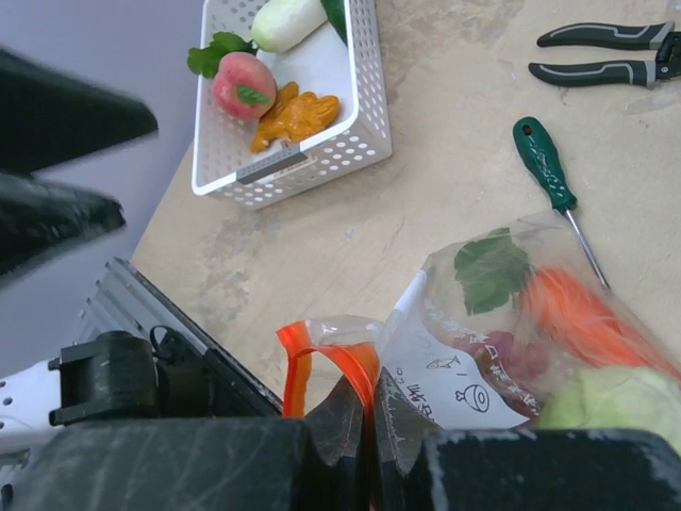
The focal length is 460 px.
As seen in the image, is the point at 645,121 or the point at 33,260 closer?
the point at 33,260

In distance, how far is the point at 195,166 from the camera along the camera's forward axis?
1.663 ft

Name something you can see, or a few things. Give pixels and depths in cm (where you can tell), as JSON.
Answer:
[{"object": "cabbage", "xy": [629, 410]}, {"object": "carrot", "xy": [586, 325], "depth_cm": 28.9}]

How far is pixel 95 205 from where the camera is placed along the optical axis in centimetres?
15.2

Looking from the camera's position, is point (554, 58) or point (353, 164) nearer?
point (554, 58)

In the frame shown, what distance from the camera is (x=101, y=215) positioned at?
15.5 cm

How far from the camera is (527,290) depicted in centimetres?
31.4

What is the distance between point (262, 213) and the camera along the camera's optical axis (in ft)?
1.83

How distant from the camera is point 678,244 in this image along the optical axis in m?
0.31

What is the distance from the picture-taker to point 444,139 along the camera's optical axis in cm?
44.1

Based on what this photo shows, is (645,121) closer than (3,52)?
No

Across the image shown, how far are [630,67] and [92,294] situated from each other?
0.72m

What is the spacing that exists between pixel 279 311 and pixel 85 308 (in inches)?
14.76

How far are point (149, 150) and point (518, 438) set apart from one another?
72.2 cm

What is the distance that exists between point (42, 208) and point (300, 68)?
0.49m

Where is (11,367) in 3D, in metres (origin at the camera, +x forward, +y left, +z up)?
(0.664, 0.453, -0.155)

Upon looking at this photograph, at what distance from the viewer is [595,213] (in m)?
0.34

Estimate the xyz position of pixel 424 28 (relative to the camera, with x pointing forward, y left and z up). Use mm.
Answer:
(496, -91, 246)
